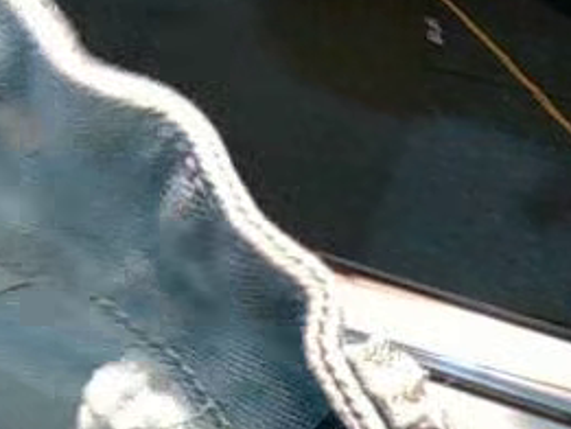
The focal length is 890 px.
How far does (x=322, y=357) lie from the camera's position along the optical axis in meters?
0.09

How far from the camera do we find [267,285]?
0.314 ft

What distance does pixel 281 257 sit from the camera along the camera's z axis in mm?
95

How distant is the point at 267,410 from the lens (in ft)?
0.33

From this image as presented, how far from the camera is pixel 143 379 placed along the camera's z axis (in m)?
0.12

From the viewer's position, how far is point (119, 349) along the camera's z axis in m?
0.12
